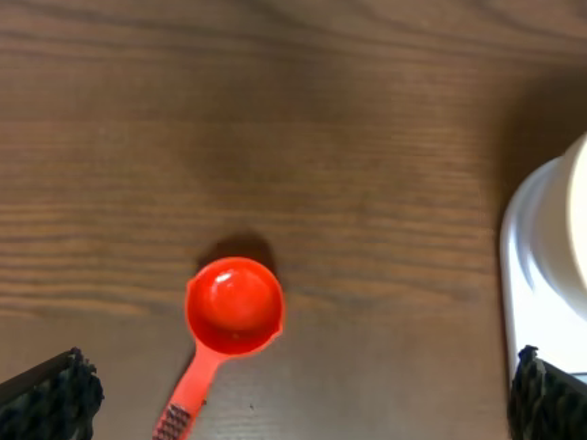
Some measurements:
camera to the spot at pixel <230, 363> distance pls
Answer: It's roughly 0.311m from the lens.
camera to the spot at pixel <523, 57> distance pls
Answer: It's roughly 0.358m from the lens.
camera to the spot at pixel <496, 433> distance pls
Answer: It's roughly 0.310m from the lens.
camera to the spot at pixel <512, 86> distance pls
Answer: It's roughly 0.354m from the lens.
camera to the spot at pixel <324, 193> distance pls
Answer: It's roughly 0.334m from the lens.
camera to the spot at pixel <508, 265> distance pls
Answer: It's roughly 0.312m from the lens.
